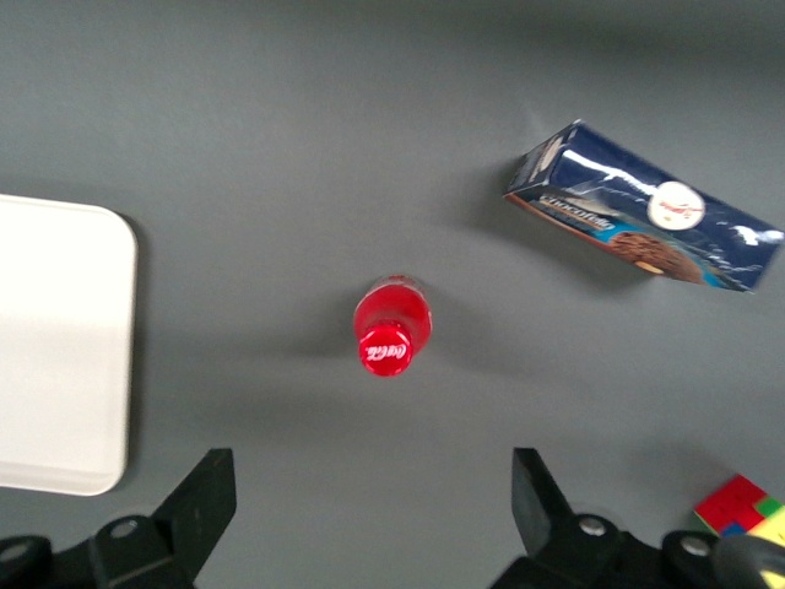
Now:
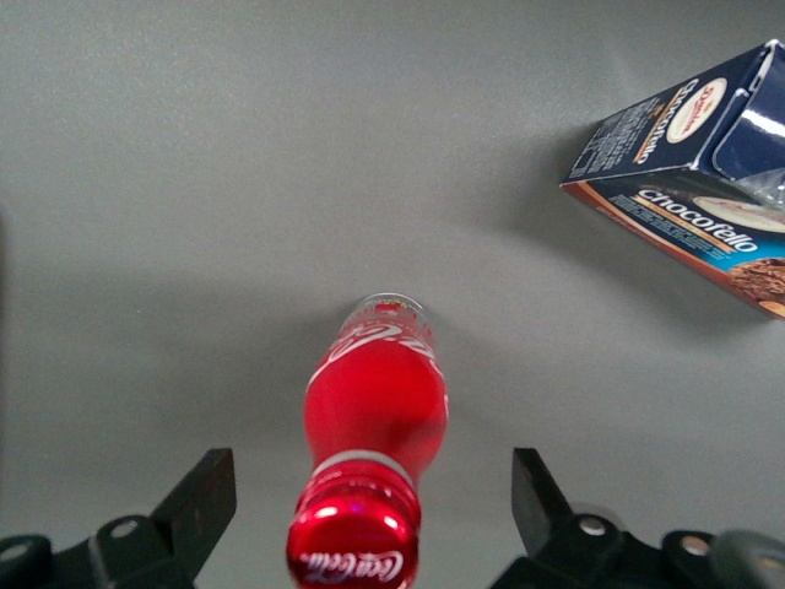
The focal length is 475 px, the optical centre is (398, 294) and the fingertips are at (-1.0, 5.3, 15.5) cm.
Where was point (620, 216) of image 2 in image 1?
[538, 213]
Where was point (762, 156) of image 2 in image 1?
[577, 175]
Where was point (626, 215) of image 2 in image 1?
[541, 212]
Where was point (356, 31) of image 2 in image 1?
[367, 108]
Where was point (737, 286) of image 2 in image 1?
[618, 253]
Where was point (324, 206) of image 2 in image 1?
[352, 219]
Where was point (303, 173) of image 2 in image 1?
[338, 199]
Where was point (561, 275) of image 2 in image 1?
[509, 255]
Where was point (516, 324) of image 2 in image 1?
[482, 289]
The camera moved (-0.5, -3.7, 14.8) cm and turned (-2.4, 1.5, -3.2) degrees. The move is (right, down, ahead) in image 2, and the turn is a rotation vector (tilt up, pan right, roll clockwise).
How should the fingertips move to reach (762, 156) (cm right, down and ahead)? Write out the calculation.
Match in image 1: (577, 175)
Lens distortion: small
Without the rotation = (577, 175) rotated by (2.4, -1.5, 3.2) degrees = (572, 165)
Shift in x = 572 - 762 = -190 px
Pixels from centre = 572 - 398 = 174 px
Depth = (focal length · move right - pixels from centre · move ahead) / shift = (475 · (-0.5) - 174 · 14.8) / (-190) = (-237.5 - 2575.2) / (-190) = -2812.7 / (-190) = 14.8 cm
Right of the camera ≈ 11.5 cm
Down from the camera ≈ -4.4 cm
From the fingertips = (right, down, depth) - fingertips = (11.5, -4.4, 14.8) - (-1.0, 5.3, 15.5) = (12.5, -9.7, -0.7) cm
Between the fingers? no
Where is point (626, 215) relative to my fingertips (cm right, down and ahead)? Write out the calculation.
Match in image 1: (541, 212)
Lens distortion: small
Without the rotation = (541, 212) rotated by (2.4, -1.5, 3.2) degrees = (533, 200)
Shift in x = 533 - 626 = -93 px
Pixels from centre = 533 - 398 = 135 px
Depth = (focal length · move right - pixels from centre · move ahead) / shift = (475 · (-0.5) - 135 · 14.8) / (-93) = (-237.5 - 1998) / (-93) = -2235.5 / (-93) = 24.0 cm
Right of the camera ≈ 11.7 cm
Down from the camera ≈ -4.1 cm
From the fingertips = (right, down, depth) - fingertips = (11.7, -4.1, 24.0) - (-1.0, 5.3, 15.5) = (12.7, -9.4, 8.5) cm
Between the fingers? no
